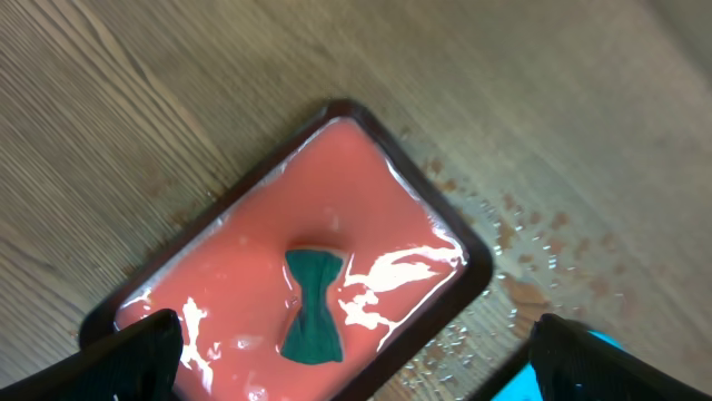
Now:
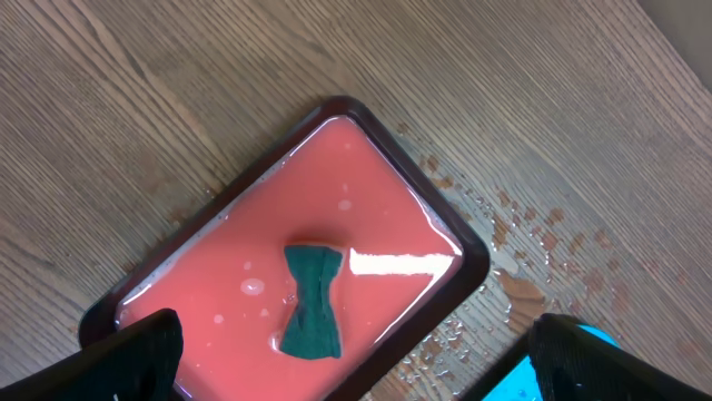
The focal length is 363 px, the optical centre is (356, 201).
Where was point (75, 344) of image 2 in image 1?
[74, 347]
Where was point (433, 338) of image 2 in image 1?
[436, 342]
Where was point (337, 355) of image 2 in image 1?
[339, 360]
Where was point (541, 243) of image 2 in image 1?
[546, 247]
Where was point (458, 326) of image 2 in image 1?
[462, 331]
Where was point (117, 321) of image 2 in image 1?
[115, 323]
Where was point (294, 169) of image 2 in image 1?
[296, 172]
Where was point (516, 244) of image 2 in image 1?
[521, 248]
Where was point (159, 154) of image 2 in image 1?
[160, 156]
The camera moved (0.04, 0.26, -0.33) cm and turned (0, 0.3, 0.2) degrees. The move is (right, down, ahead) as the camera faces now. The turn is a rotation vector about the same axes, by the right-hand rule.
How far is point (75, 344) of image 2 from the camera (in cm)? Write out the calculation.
Match in image 1: (74, 347)
Lens distortion: small
Without the rotation = (74, 347) rotated by (0, -0.3, -0.2) degrees = (71, 349)
Parallax in y = 349 - 344 = 5 px, too small to triangulate
Depth ≈ 29.2 cm
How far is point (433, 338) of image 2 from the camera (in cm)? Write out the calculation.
Match in image 1: (436, 342)
Lens distortion: small
Without the rotation = (436, 342) rotated by (0, -0.3, -0.2) degrees = (435, 342)
Parallax in y = 342 - 338 = 4 px, too small to triangulate
Depth ≈ 32.2 cm
